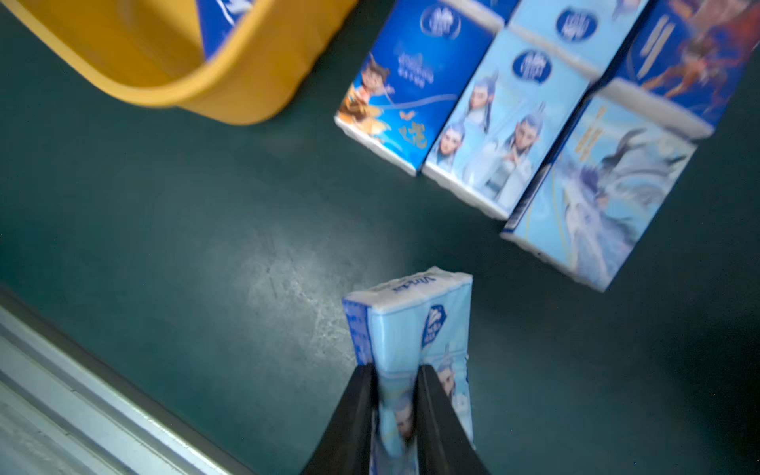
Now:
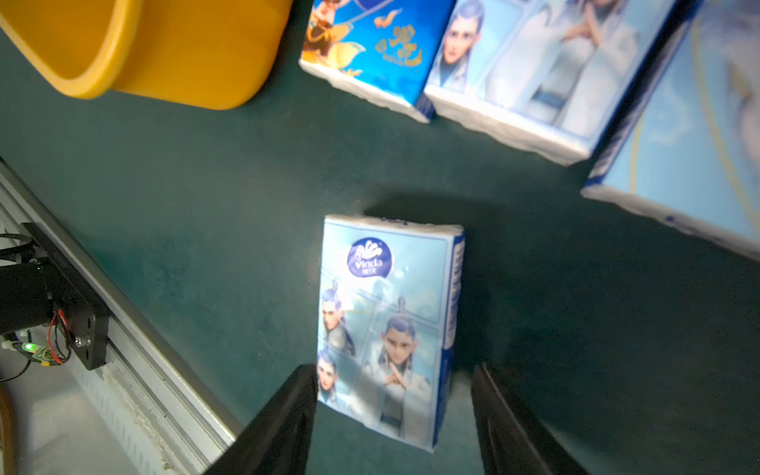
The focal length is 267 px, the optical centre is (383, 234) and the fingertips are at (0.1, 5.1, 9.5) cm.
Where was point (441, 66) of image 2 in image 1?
[438, 153]
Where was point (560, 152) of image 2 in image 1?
[493, 213]
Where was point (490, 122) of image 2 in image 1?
[460, 189]
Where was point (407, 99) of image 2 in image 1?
[414, 165]
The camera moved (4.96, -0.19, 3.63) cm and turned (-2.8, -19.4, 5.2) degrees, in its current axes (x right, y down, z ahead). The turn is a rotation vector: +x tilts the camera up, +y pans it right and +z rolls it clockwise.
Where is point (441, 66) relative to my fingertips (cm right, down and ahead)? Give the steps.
Same point in image 1: (438, 153)
Lens distortion: small
With the camera's turn undone = (438, 153) rotated by (2.8, 19.4, -5.2) degrees = (536, 116)
Disparity in x = 536 - 441 = 95 px
Pixels from centre = 536 - 383 = 153 px
Depth = (focal length * move right - pixels from centre * move ahead) / disparity = (267 * 4.96 - 153 * 3.63) / 95 = (1324.32 - 555.39) / 95 = 768.93 / 95 = 8.1 cm
Right of the camera ≈ 1.8 cm
Down from the camera ≈ -4.7 cm
Offset = (right, down, depth) - fingertips = (1.8, -4.7, 8.1) - (0.1, 5.1, 9.5) = (1.7, -9.8, -1.4) cm
Would the fingertips close on that exact spot? no
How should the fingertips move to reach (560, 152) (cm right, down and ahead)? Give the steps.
Same point in image 1: (493, 213)
Lens distortion: small
With the camera's turn undone = (493, 213) rotated by (2.8, 19.4, -5.2) degrees = (619, 176)
Disparity in x = 619 - 560 = 59 px
Pixels from centre = 619 - 383 = 236 px
Depth = (focal length * move right - pixels from centre * move ahead) / disparity = (267 * 4.96 - 236 * 3.63) / 59 = (1324.32 - 856.68) / 59 = 467.64 / 59 = 7.9 cm
Right of the camera = (x - centre x) * depth / focal length = (560 - 383) * 7.9 / 267 = 5.2 cm
Down from the camera = (y - centre y) * depth / focal length = (152 - 234) * 7.9 / 267 = -2.4 cm
Offset = (right, down, depth) - fingertips = (5.2, -2.4, 7.9) - (0.1, 5.1, 9.5) = (5.1, -7.5, -1.6) cm
Would the fingertips close on that exact spot? no
